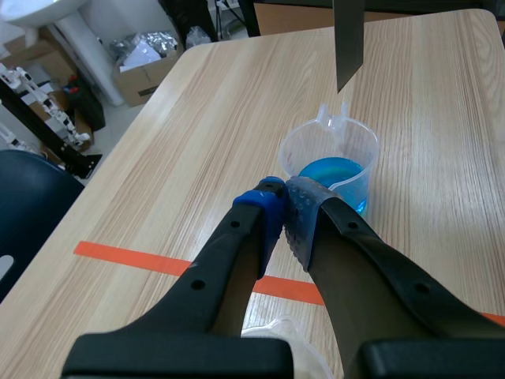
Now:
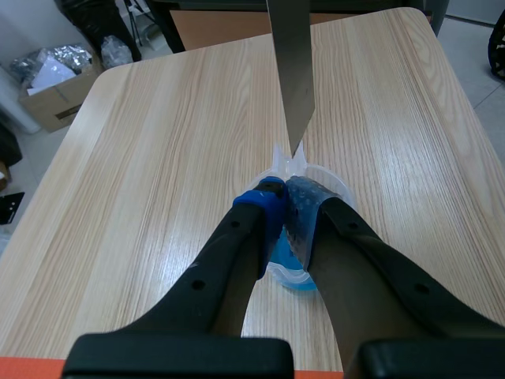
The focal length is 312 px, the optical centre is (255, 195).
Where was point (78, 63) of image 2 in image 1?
[165, 48]
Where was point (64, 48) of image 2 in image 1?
[155, 34]
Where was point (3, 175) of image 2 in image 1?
[88, 138]
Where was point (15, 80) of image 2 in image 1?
[111, 57]
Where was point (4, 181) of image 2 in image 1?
[88, 143]
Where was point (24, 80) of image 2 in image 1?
[118, 59]
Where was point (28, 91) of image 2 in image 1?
[120, 68]
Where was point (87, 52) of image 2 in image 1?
[174, 39]
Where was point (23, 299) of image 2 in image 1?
[106, 206]
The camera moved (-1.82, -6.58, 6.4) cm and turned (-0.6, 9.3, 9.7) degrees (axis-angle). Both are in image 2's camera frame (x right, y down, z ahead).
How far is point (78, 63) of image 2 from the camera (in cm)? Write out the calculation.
Same point in image 1: (165, 48)
Lens distortion: small
Without the rotation = (165, 48) rotated by (0.6, -9.3, -9.7) degrees = (80, 57)
Parallax in y = 57 − 63 = -6 px, too small to triangulate
Depth by eye ≈ 194.4 cm
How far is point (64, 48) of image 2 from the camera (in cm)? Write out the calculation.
Same point in image 1: (155, 34)
Lens distortion: small
Without the rotation = (155, 34) rotated by (0.6, -9.3, -9.7) degrees = (66, 42)
Parallax in y = 42 − 48 = -6 px, too small to triangulate
Depth by eye ≈ 197.4 cm
